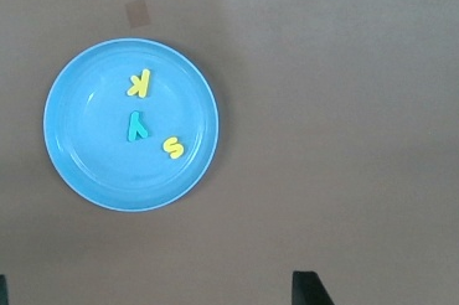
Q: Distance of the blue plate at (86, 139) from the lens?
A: 56.4 centimeters
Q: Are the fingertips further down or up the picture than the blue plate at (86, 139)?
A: down
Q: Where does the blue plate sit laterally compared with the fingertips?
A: left by 10.3 centimeters
